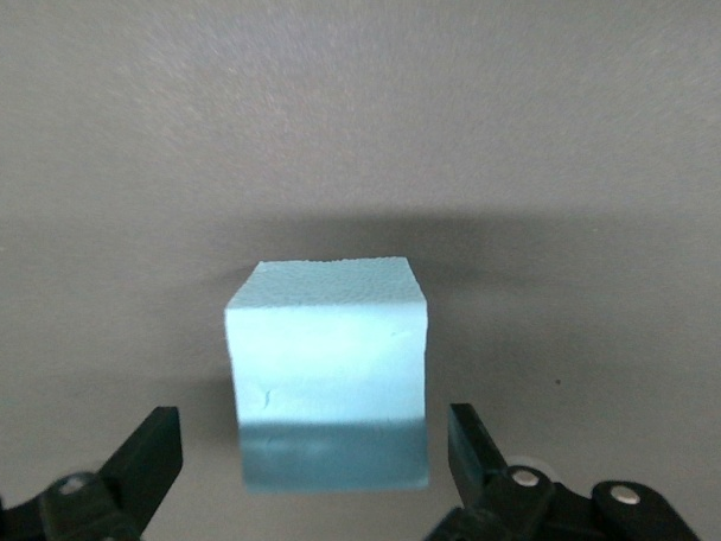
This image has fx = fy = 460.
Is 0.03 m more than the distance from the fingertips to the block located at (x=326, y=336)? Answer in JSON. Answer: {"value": false}
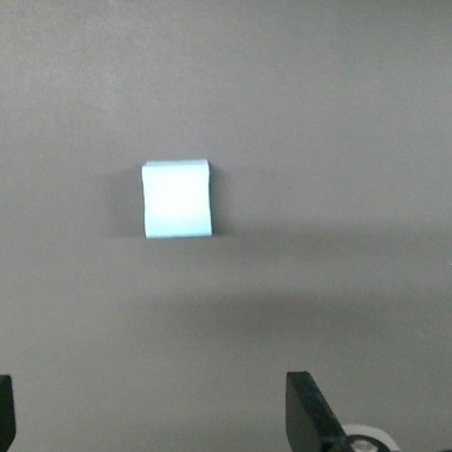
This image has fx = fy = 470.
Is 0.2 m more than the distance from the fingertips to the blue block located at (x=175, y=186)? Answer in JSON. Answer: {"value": false}
